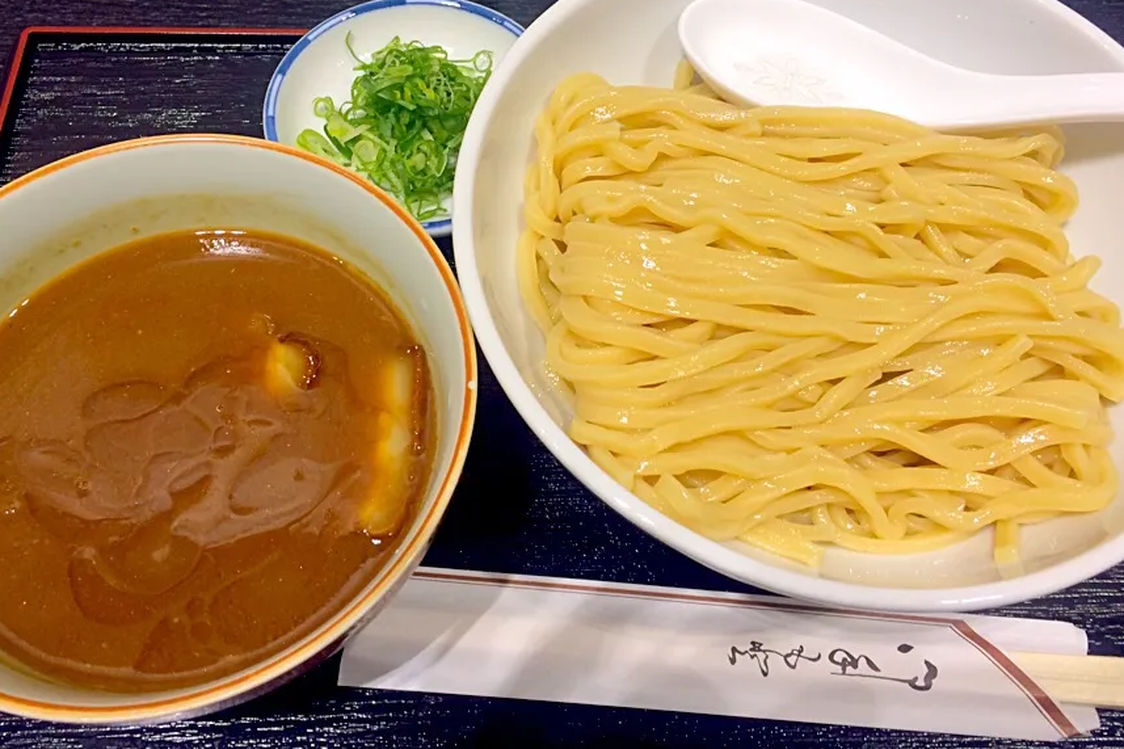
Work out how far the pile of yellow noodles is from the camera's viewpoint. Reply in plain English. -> Roughly 28.0 cm.
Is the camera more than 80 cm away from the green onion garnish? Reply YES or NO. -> NO.
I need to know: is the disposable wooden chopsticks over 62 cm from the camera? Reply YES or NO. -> NO.
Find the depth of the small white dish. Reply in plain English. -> Somewhere near 39.2 cm.
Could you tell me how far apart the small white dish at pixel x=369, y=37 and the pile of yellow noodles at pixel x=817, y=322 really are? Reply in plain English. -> 20.5 cm
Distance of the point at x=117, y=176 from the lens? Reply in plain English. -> Approximately 25.3 cm.
